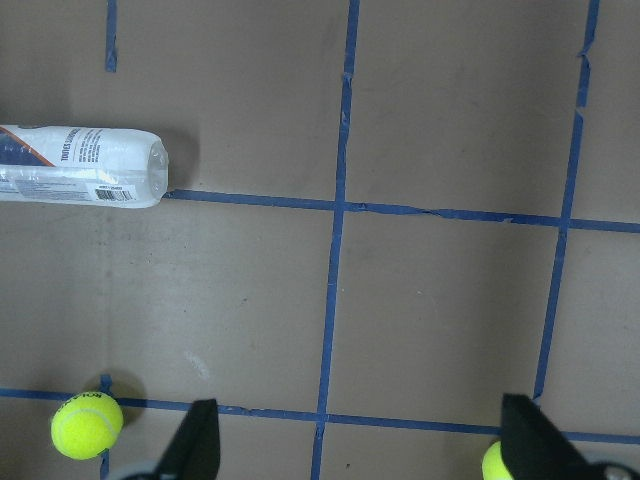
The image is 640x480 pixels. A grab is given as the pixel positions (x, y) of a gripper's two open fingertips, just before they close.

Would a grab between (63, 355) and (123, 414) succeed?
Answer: No

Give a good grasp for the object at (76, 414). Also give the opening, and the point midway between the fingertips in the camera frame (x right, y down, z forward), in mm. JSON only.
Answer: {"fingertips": [[59, 394], [122, 448]], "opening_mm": 88, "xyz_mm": [-249, 196, 488]}

